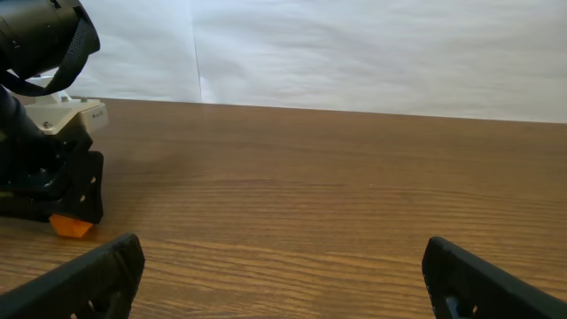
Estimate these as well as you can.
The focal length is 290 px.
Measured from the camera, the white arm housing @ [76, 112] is 28.0cm away.
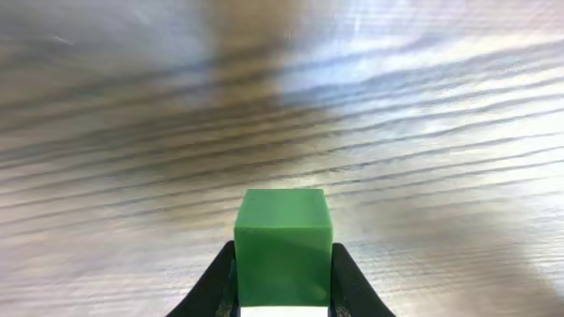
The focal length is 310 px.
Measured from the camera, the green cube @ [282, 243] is 8.0cm away.
